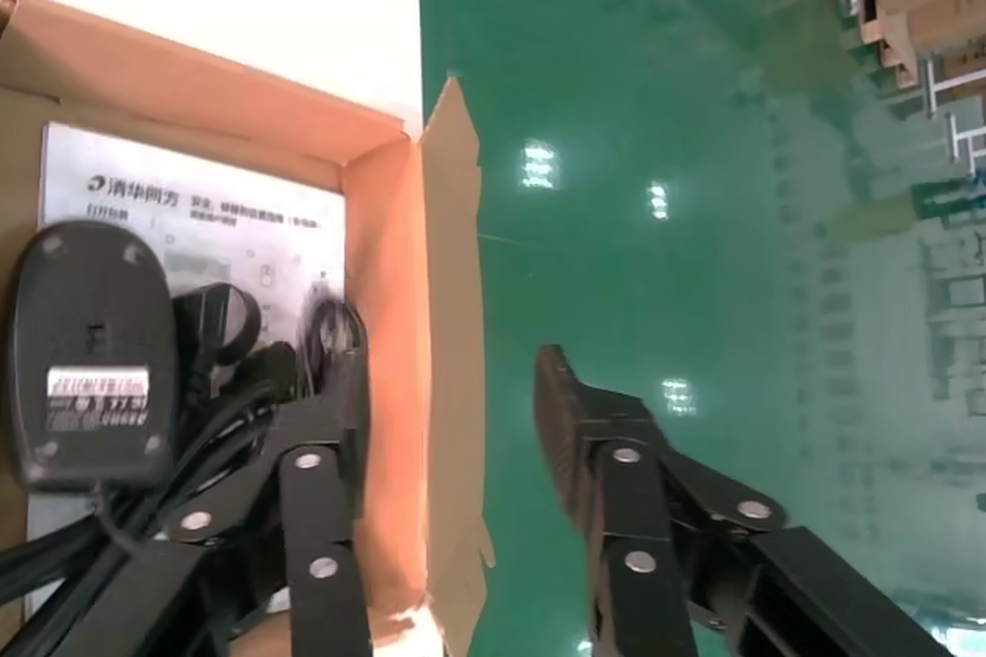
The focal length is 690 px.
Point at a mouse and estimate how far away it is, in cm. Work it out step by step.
Pixel: (91, 354)
Edge pixels: (91, 220), (91, 484)
Apparent size = 484 - 220 = 264 px
Real size ≈ 9.4 cm
Depth = focal length · real size / apparent size = 690 · 9.4 / 264 = 24.6 cm
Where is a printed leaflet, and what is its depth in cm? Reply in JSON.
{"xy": [214, 179], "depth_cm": 30.4}
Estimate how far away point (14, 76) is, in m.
0.241
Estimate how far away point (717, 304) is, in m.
2.161
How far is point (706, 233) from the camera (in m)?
2.166
